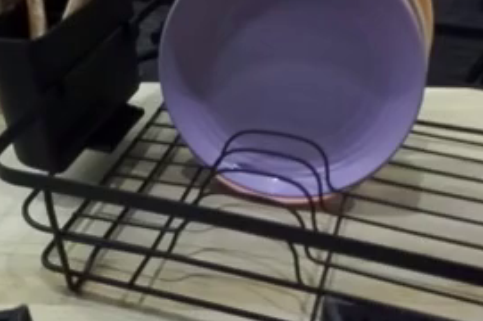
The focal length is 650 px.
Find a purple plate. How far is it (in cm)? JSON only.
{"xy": [293, 66], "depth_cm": 44.3}
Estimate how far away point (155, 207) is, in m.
0.326
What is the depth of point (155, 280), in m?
0.420
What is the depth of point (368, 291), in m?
0.409
